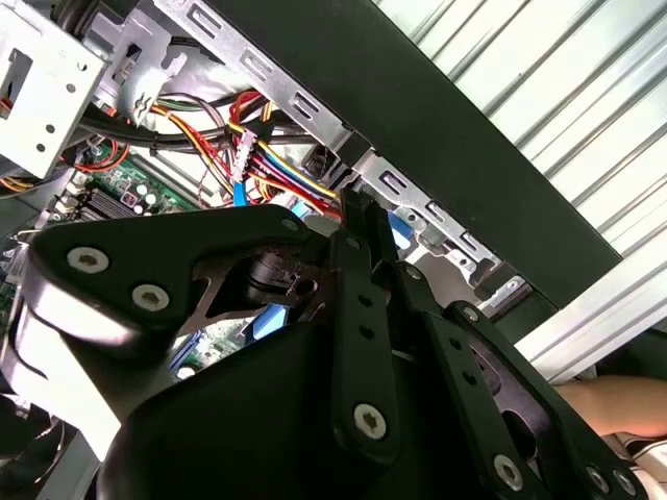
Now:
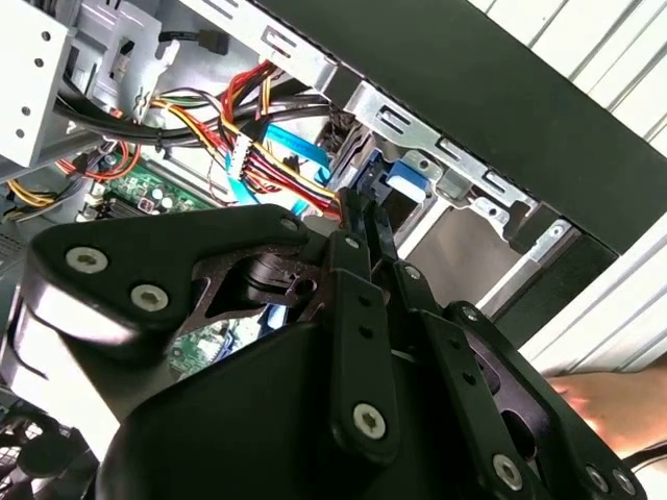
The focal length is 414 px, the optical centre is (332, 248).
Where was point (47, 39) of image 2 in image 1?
[82, 69]
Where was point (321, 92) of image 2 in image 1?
[332, 149]
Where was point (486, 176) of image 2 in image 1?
[463, 236]
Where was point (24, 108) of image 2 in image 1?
[49, 126]
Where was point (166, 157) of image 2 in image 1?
[153, 154]
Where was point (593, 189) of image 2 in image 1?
[546, 256]
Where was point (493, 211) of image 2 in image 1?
[463, 261]
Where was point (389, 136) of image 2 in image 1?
[386, 195]
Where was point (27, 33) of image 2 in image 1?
[64, 61]
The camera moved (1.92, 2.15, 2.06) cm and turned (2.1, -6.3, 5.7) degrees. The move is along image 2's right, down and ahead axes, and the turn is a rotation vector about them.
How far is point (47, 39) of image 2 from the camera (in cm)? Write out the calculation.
Same point in image 1: (82, 69)
Lens distortion: small
With the camera's turn undone = (82, 69) rotated by (-2.1, 6.3, -5.7) degrees = (129, 118)
Shift in x = 129 − 47 = 82 px
Pixels from centre = 129 − 332 = -203 px
Depth = (focal length × move right − pixels from centre × move ahead) ÷ shift = (414 × 1.92 − (-203) × 2.06) ÷ 82 = (794.88 − (-418.18)) ÷ 82 = 1213.06 ÷ 82 = 14.8 cm
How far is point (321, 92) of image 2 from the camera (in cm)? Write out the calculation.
Same point in image 1: (332, 149)
Lens distortion: small
With the camera's turn undone = (332, 149) rotated by (-2.1, 6.3, -5.7) degrees = (368, 163)
Shift in y = 163 − 92 = 71 px
Pixels from centre = 163 − 248 = -85 px
Depth = (focal length × move down − pixels from centre × move ahead) ÷ shift = (414 × 2.15 − (-85) × 2.06) ÷ 71 = (890.1 − (-175.1)) ÷ 71 = 1065.2 ÷ 71 = 15.0 cm
